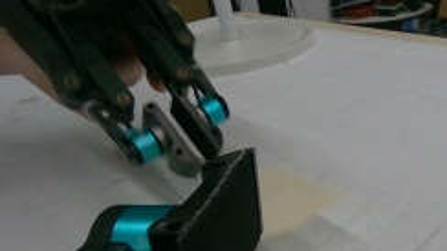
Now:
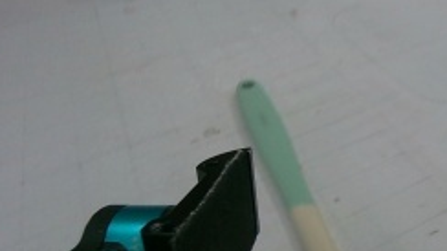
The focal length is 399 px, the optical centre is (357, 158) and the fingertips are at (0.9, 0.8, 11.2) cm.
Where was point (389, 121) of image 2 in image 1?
[266, 142]
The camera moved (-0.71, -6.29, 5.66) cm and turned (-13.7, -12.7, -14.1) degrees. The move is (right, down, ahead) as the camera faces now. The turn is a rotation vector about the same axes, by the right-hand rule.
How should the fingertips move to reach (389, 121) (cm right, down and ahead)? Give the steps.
Same point in image 1: (266, 142)
Lens distortion: small
Without the rotation = (266, 142) rotated by (13.7, 12.7, 14.1) degrees = (372, 34)
Parallax in y = 34 − 121 = -87 px
Pixels from centre = 34 − 158 = -124 px
Depth = (focal length × move down − pixels from centre × move ahead) ÷ parallax = (399 × (-6.29) − (-124) × 5.66) ÷ (-87) = (-2509.71 − (-701.84)) ÷ (-87) = -1807.87 ÷ (-87) = 20.8 cm
Right of the camera = (x − centre x) × depth ÷ focal length = (389 − 357) × 20.8 ÷ 399 = 1.7 cm
Down from the camera = (y − centre y) × depth ÷ focal length = (121 − 158) × 20.8 ÷ 399 = -1.9 cm
Offset = (right, down, depth) − fingertips = (1.7, -1.9, 20.8) − (0.9, 0.8, 11.2) = (0.8, -2.7, 9.6) cm
Would closing now pinch that exact spot? no
